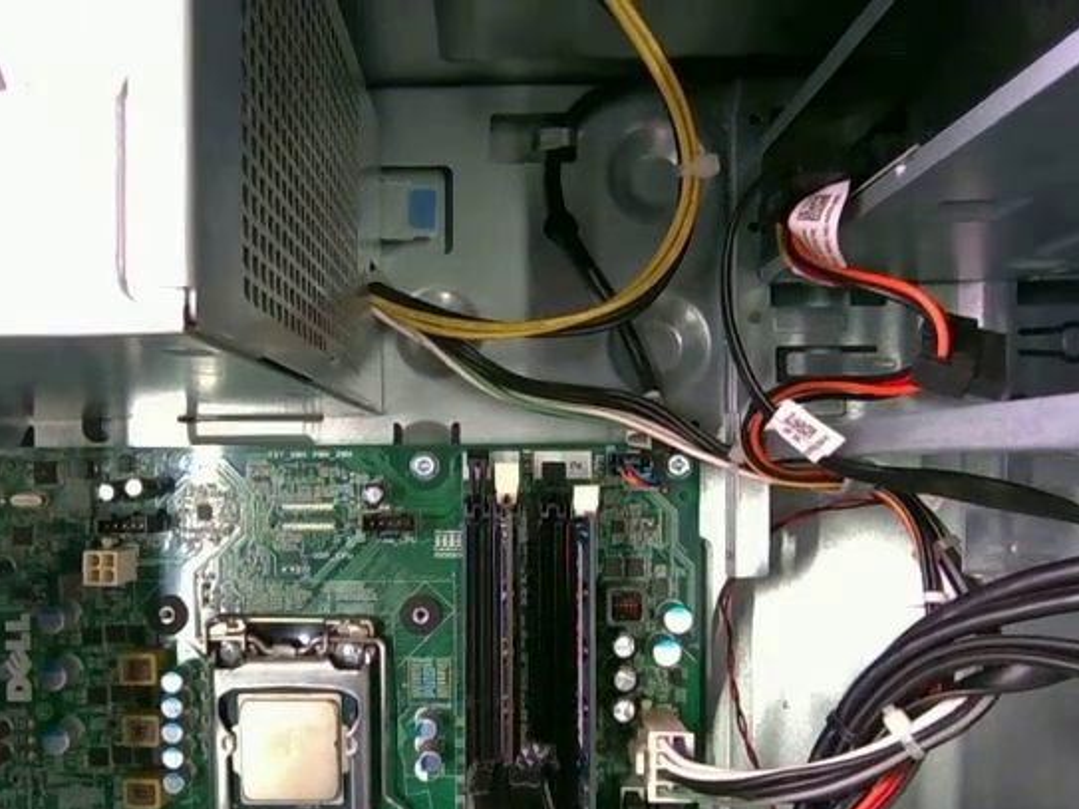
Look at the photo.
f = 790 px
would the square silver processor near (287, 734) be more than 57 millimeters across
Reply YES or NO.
NO

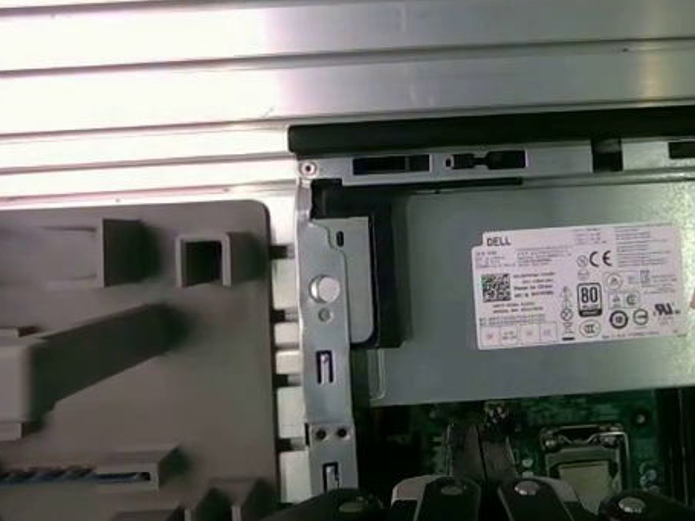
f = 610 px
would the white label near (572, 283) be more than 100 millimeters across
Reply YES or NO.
NO

